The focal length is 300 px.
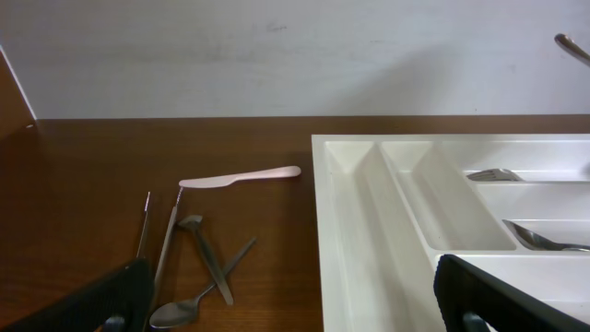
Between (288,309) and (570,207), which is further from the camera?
(570,207)

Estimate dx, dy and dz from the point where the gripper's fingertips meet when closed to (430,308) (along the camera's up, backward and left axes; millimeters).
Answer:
(-83, -150, -112)

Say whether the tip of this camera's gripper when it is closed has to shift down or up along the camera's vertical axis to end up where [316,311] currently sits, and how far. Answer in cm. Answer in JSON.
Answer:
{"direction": "down", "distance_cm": 9.4}

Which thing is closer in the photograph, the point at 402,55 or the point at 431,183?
the point at 431,183

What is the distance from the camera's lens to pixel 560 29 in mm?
539

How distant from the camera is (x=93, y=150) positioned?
0.519 meters

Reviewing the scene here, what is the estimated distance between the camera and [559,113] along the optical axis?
24.57 inches

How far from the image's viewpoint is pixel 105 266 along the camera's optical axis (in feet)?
1.008

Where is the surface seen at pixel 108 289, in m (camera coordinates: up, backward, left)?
(-0.031, -0.074, 0.047)

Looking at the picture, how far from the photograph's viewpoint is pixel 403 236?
300mm

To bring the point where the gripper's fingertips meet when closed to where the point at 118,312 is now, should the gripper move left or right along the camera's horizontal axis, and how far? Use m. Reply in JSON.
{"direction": "left", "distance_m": 0.046}

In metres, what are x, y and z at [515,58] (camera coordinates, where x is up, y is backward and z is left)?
(0.208, -0.567, -0.420)

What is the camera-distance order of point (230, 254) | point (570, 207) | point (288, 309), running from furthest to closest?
point (570, 207), point (230, 254), point (288, 309)

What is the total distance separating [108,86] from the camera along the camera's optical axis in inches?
23.92

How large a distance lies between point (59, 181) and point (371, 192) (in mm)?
455

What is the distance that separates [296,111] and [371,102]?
15.6 centimetres

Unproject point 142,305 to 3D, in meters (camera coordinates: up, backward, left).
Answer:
(-0.042, -0.090, 0.047)

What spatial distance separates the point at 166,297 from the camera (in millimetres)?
275

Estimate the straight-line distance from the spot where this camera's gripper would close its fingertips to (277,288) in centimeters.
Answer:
20.6

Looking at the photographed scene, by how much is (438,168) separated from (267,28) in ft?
1.255

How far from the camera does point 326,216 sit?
30.9 centimetres

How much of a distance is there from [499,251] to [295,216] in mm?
209

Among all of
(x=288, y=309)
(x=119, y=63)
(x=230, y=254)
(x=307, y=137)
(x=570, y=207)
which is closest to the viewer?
(x=288, y=309)

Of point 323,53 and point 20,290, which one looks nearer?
point 20,290

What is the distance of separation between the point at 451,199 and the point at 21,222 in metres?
0.528

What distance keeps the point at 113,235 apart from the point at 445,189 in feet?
1.327

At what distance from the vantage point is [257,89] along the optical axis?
23.88 inches
